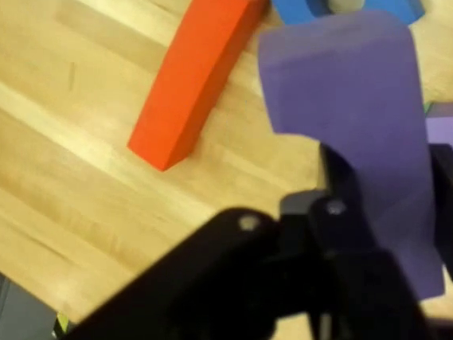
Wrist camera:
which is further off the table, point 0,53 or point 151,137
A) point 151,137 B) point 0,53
A)
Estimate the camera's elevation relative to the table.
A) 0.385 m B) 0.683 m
A)
